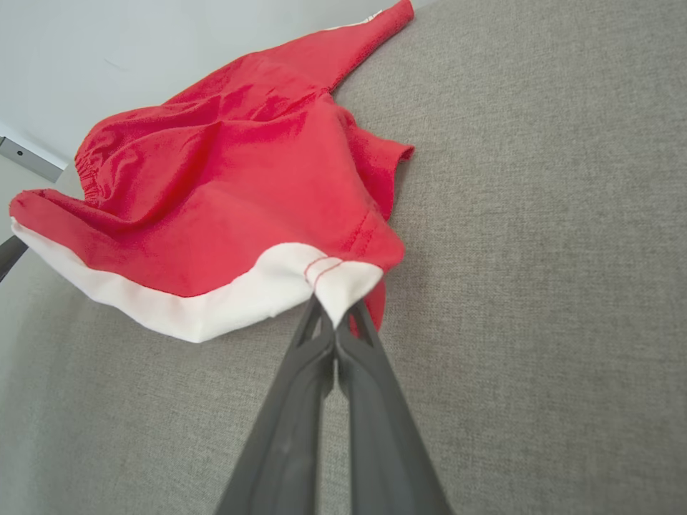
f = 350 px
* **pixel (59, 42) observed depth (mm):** 541
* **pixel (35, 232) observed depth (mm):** 205
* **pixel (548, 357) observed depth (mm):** 116
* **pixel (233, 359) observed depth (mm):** 178
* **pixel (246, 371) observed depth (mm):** 172
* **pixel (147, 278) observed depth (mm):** 205
